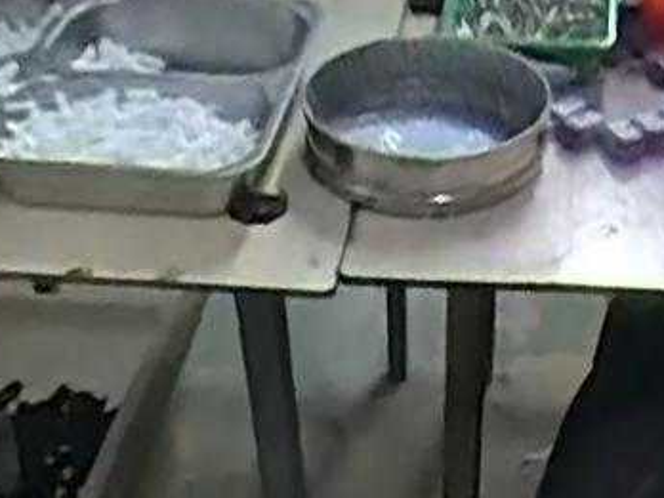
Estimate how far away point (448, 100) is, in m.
0.66
